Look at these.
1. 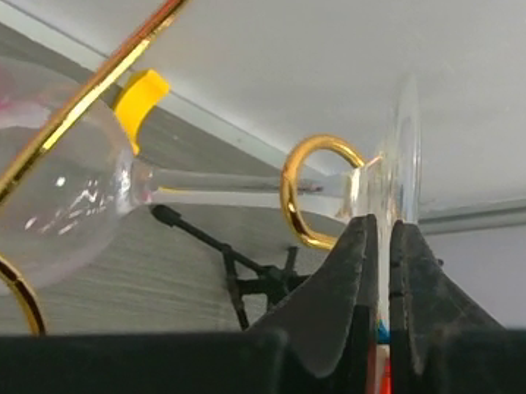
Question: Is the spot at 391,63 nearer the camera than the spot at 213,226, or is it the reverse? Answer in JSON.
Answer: {"answer": "spot at 391,63"}

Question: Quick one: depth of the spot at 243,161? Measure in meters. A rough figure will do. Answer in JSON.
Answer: {"answer_m": 0.66}

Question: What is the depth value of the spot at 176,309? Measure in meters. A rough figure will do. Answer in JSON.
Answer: {"answer_m": 0.57}

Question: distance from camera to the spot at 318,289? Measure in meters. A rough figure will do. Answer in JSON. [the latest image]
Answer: {"answer_m": 0.10}

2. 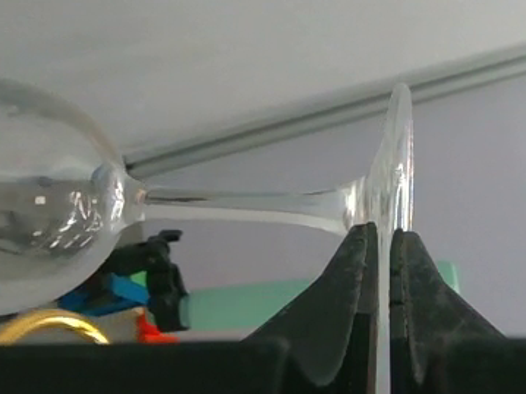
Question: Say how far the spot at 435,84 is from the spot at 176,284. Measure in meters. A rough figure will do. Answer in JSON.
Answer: {"answer_m": 0.45}

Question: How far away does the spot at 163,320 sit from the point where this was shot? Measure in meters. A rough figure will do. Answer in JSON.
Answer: {"answer_m": 0.49}

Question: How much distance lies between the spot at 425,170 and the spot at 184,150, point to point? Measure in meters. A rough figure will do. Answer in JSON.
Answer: {"answer_m": 0.33}

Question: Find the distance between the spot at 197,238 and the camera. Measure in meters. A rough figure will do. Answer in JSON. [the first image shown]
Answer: {"answer_m": 0.60}

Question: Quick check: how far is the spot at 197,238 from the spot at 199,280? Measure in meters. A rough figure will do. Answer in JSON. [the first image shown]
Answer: {"answer_m": 0.04}

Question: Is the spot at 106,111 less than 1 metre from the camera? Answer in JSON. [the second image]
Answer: {"answer": true}

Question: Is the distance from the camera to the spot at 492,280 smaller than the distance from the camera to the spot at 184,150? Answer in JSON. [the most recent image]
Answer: {"answer": true}

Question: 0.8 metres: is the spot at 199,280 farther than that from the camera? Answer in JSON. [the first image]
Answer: {"answer": false}

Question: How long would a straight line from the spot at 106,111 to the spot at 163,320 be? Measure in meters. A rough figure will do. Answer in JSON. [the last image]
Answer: {"answer_m": 0.27}

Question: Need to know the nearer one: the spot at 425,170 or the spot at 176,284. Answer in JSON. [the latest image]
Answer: {"answer": "spot at 176,284"}

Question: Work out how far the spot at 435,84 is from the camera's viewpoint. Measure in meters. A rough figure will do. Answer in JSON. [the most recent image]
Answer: {"answer_m": 0.78}

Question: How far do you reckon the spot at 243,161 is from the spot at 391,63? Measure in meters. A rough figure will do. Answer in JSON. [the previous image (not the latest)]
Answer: {"answer_m": 0.20}

